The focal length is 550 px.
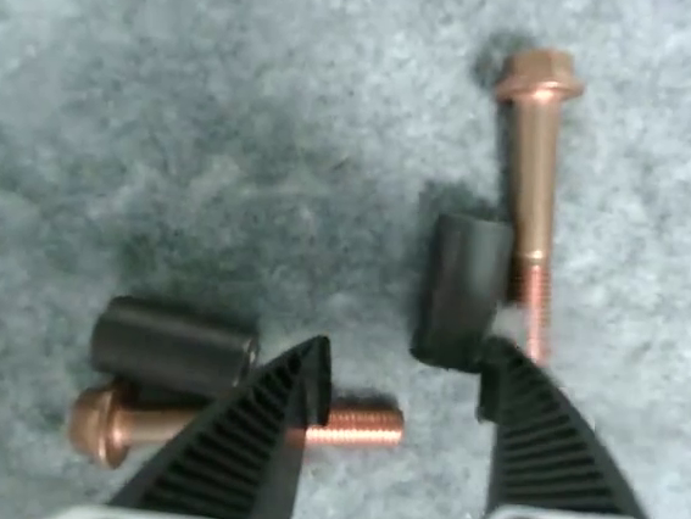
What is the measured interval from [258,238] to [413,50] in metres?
0.06

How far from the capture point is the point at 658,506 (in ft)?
0.42

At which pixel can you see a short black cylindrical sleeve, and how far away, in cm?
(464, 289), 11.8 cm

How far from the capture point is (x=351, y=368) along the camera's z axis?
0.13 meters

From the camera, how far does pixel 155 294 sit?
0.13 m

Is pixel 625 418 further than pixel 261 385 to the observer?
Yes

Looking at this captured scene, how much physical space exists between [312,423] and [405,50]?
0.290ft

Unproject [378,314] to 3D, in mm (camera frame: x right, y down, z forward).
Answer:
(8, 13, 131)

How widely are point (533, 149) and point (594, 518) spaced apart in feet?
0.25

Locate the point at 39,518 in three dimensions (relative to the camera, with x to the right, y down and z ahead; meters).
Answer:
(-0.073, 0.062, 0.135)

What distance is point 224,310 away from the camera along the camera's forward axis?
0.13m

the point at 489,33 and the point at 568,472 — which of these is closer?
the point at 568,472

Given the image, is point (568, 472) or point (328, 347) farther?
point (328, 347)

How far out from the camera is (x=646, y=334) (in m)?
0.13

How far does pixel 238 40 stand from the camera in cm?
13.2

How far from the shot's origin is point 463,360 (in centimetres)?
11.9

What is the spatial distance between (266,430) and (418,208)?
6.2 centimetres

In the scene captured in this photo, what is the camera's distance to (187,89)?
13.2 cm

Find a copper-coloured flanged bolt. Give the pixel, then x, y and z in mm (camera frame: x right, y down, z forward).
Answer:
(534,166), at (42, -21, 120)
